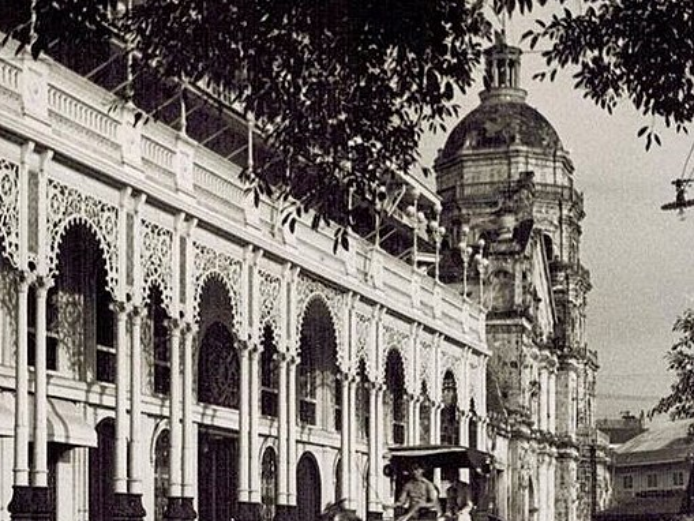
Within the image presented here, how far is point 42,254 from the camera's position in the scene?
982 inches

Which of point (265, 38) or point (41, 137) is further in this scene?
point (41, 137)

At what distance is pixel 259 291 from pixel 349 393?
272 inches

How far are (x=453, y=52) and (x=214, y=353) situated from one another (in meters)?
24.5

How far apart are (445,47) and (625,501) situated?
359cm

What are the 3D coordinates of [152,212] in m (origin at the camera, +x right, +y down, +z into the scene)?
(-3.16, -0.78, 29.28)

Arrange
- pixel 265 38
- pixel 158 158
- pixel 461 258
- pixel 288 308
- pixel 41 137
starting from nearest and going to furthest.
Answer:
1. pixel 265 38
2. pixel 41 137
3. pixel 158 158
4. pixel 288 308
5. pixel 461 258

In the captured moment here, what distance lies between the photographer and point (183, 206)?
30091mm

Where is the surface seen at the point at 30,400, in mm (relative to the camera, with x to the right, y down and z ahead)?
(-4907, 2168, 28029)

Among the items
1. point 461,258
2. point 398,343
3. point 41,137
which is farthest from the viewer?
point 461,258

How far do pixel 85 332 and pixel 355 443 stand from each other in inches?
574

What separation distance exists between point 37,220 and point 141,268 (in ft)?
12.5

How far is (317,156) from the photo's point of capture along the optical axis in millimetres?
14714

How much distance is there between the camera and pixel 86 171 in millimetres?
26755

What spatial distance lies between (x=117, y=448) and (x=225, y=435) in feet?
33.8

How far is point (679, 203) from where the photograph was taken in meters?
23.3

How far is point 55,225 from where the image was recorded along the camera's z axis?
2555 cm

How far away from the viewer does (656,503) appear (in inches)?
515

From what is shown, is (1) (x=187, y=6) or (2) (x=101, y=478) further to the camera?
(2) (x=101, y=478)

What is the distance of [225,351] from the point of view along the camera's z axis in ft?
124

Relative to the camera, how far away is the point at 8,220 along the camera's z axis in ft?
79.1

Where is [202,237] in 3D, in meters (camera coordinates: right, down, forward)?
(-2.50, -0.39, 31.30)

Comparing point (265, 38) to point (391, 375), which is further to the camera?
point (391, 375)
